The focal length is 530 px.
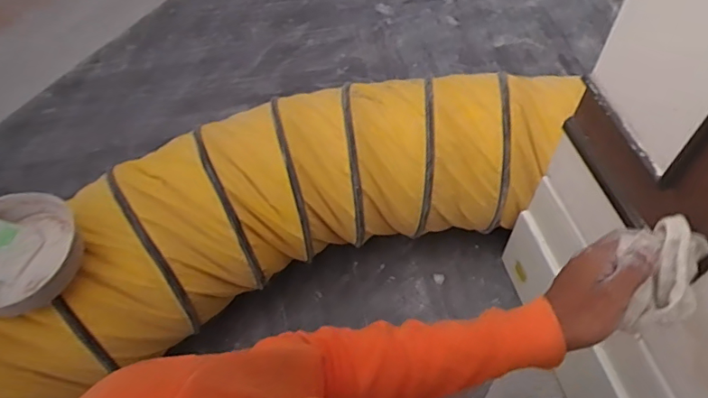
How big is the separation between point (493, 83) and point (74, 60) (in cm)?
145.8

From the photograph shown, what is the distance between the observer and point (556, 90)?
1009 millimetres

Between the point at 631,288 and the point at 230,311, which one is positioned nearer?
the point at 631,288

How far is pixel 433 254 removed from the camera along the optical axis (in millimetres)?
1099

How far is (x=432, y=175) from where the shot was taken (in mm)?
899

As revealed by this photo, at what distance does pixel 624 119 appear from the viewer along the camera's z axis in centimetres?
60.5

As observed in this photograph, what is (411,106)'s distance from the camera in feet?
3.174

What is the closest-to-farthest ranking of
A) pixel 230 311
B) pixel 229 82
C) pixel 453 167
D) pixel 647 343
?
pixel 647 343 < pixel 453 167 < pixel 230 311 < pixel 229 82

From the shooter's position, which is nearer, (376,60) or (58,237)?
(58,237)

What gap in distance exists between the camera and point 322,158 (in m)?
0.906

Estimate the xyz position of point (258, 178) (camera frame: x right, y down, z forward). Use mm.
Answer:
(-155, -34, 864)

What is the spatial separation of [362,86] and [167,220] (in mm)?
427

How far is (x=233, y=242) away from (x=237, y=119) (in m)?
0.227

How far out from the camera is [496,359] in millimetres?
447

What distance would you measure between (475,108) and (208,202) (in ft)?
1.586

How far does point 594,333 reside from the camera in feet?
1.412

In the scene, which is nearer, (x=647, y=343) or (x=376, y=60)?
(x=647, y=343)

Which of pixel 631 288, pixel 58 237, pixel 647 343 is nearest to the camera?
pixel 631 288

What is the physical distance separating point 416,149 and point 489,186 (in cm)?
14.4

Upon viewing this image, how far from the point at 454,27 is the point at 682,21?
3.584 feet

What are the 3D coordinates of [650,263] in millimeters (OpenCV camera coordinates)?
(249, 54, 433)

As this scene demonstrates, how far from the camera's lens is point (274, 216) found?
0.877 metres

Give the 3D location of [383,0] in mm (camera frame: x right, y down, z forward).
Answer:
(91, -609, 1601)
